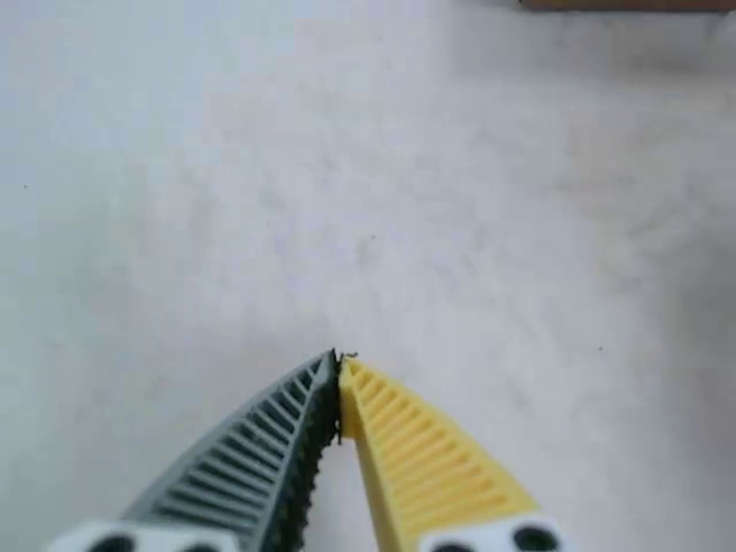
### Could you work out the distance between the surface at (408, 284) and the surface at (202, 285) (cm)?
9 cm

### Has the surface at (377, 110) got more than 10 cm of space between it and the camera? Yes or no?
yes

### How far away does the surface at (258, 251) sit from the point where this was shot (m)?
0.22 m

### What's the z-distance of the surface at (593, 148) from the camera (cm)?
20 cm

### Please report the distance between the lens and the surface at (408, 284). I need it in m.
0.20 m

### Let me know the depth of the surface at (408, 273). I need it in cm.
20 cm

